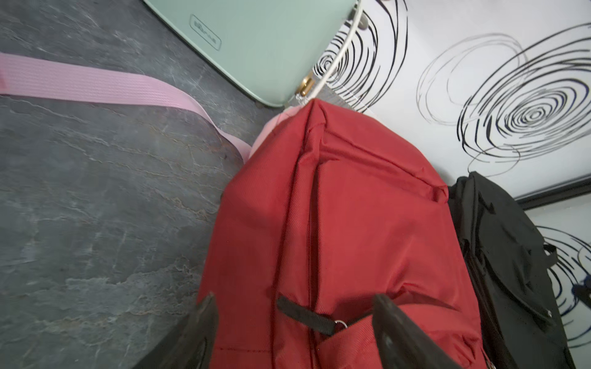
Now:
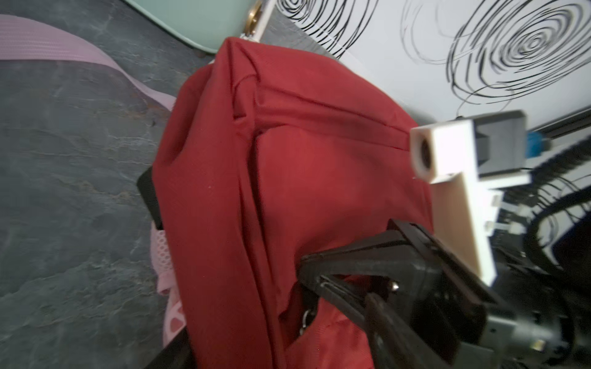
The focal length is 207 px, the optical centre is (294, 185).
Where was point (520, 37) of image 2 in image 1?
[522, 109]
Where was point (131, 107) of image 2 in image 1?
[210, 143]
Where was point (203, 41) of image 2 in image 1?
[264, 97]
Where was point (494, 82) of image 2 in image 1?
[501, 144]
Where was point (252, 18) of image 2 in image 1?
[304, 84]
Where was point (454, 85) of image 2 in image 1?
[464, 144]
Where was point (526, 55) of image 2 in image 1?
[529, 124]
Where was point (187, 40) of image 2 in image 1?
[254, 96]
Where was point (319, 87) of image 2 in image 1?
[363, 140]
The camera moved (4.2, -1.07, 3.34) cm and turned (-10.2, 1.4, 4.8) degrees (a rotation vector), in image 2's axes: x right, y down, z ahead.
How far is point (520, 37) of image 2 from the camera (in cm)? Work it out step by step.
In image 1: (522, 109)
Lens distortion: small, but non-square pixels can throw off triangulation
Depth by eye: about 41.8 cm
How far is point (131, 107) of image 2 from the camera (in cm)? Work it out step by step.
In image 1: (210, 143)
Lens distortion: small
Without the rotation = (210, 143) rotated by (10.2, -1.4, -4.8) degrees = (194, 110)
Disparity in x = 194 - 131 = 63 px
Pixels from centre = 194 - 294 = -100 px
Depth = (focal length * move right - pixels from centre * move ahead) / disparity = (207 * 4.2 - (-100) * 3.34) / 63 = (869.4 - (-334)) / 63 = 1203.4 / 63 = 19.1 cm
